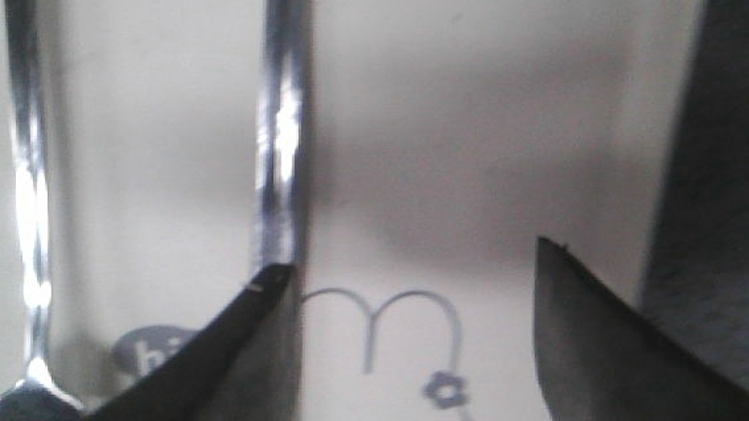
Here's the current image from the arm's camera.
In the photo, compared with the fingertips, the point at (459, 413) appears lower.
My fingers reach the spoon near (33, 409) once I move 3.6 in to the left, 1.8 in down and 0.9 in forward.
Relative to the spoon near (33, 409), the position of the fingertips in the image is higher.
